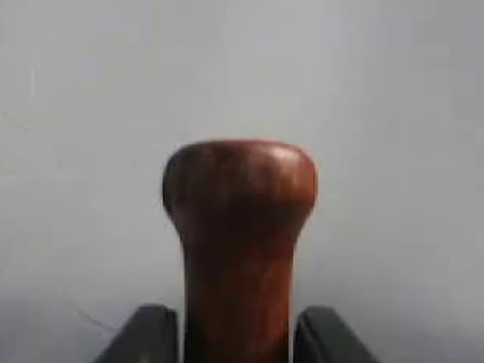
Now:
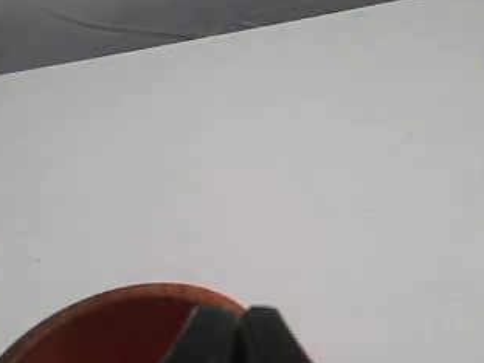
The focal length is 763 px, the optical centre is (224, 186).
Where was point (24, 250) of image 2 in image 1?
out of view
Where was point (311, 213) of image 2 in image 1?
out of view
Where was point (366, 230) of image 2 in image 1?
out of view
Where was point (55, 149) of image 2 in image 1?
out of view
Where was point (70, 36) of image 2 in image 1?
[90, 338]
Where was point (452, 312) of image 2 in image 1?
out of view
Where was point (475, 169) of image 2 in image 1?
out of view
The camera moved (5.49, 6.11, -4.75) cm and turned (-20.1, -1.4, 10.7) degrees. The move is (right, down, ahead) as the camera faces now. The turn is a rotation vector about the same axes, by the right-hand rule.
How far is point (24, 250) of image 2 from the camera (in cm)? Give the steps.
Same point in image 1: out of view, so can't triangulate
Estimated depth: about 47.3 cm
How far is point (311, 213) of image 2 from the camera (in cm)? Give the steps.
Same point in image 1: out of view, so can't triangulate
Estimated depth: about 45.5 cm
